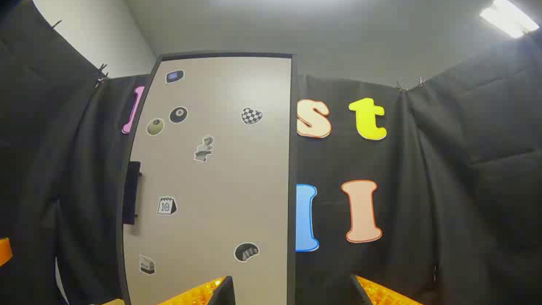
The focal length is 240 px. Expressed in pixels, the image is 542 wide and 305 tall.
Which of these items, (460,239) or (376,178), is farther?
(376,178)

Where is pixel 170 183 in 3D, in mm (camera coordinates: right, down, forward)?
(-211, 67, 451)

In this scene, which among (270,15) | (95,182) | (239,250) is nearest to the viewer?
(239,250)

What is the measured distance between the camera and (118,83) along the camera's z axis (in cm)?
121.9

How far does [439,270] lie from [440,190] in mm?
331

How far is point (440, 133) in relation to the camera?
0.742 meters

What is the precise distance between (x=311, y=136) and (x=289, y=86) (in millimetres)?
554

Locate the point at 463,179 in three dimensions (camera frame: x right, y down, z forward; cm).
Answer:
(66.1, 8.3, 60.3)

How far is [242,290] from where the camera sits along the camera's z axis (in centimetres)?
37.1

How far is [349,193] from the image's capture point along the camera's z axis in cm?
95.3

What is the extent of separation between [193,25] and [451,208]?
9.040ft

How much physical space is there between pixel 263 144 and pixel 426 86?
2.892ft

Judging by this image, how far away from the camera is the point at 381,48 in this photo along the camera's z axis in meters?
2.221

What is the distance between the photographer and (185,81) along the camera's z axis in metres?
0.548

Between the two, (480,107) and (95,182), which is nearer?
(480,107)

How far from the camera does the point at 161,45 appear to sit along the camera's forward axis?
2.307 metres

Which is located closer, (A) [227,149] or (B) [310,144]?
(A) [227,149]

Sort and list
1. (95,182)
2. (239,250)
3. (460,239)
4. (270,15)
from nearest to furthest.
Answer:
(239,250), (460,239), (95,182), (270,15)

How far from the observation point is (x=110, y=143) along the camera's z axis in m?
1.033

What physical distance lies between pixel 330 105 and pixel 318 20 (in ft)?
5.191

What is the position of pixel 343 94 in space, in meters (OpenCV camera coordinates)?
(0.360, -0.347, 1.125)

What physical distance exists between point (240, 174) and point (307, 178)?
593mm

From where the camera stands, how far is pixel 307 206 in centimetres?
92.3
